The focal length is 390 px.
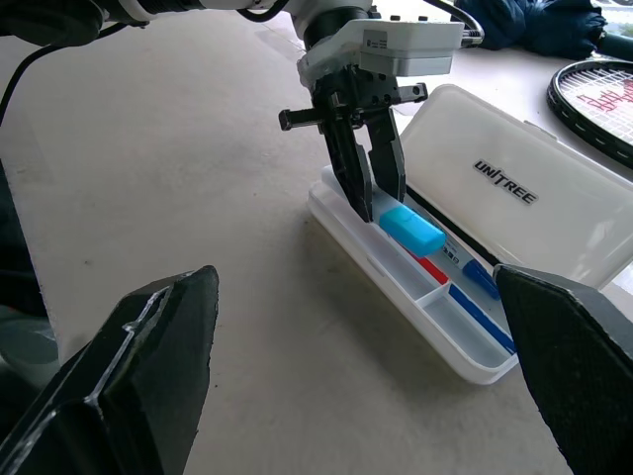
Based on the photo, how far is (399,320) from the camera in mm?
255

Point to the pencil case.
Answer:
(396, 268)

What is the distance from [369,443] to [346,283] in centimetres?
10.4

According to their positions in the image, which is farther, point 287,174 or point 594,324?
point 287,174

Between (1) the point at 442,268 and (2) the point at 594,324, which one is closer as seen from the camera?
(2) the point at 594,324

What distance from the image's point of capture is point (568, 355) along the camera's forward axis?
2.81 inches

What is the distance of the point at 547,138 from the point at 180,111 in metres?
0.343

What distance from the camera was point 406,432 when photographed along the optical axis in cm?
20.8

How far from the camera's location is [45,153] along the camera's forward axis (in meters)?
0.355

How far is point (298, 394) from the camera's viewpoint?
0.221 metres

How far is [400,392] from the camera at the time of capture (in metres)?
0.223

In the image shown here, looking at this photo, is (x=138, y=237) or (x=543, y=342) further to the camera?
(x=138, y=237)

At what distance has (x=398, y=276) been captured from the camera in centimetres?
27.1

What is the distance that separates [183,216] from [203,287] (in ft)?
0.787

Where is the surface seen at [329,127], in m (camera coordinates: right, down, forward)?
(0.013, -0.075, 0.261)

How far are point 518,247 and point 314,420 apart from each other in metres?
0.177

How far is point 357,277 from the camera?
278mm

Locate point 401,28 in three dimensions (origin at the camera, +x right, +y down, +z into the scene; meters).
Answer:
(0.042, -0.098, 0.180)
